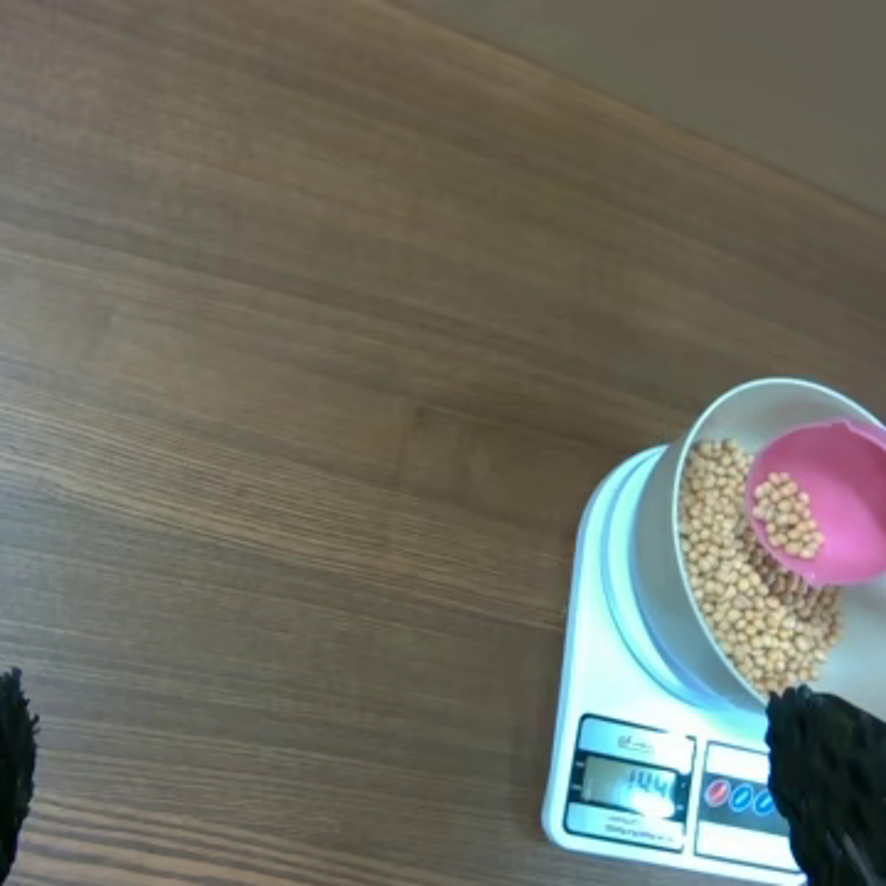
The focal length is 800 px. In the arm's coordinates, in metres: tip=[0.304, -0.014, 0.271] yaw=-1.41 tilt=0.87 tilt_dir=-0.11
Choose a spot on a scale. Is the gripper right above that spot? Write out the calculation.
Scale: at (655, 798)
Where the gripper would land: (219, 744)
Offset right in the picture ≈ 0.208 m
Offset up in the picture ≈ -0.023 m
Picture right, in the arm's axes = (cos(yaw), sin(yaw)) = (cos(-1.41), sin(-1.41)) = (0.160, -0.987)
Picture up, in the arm's axes = (-sin(yaw), cos(yaw)) = (0.987, 0.160)
Move = offset right × picture right + offset up × picture up = 0.208 × (0.160, -0.987) + (-0.023) × (0.987, 0.160) = (0.011, -0.209) m
Target = tip + move = (0.304, -0.014) + (0.011, -0.209) = (0.315, -0.223) m
Length of the move = √(0.011² + (-0.209)²) = 0.209 m
Lined up (within 0.02 m)? 0.209 ≥ 0.02, so no
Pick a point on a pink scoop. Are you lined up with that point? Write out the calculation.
Pink scoop: at (847, 458)
Where the gripper would land: (219, 744)
Offset right in the picture ≈ 0.258 m
Offset up in the picture ≈ 0.123 m
Picture right, in the arm's axes = (cos(yaw), sin(yaw)) = (cos(-1.41), sin(-1.41)) = (0.160, -0.987)
Picture up, in the arm's axes = (-sin(yaw), cos(yaw)) = (0.987, 0.160)
Move = offset right × picture right + offset up × picture up = 0.258 × (0.160, -0.987) + 0.123 × (0.987, 0.160) = (0.163, -0.235) m
Target = tip + move = (0.304, -0.014) + (0.163, -0.235) = (0.467, -0.249) m
Length of the move = √(0.163² + (-0.235)²) = 0.286 m
Lined up (within 0.02 m)? 0.286 ≥ 0.02, so no
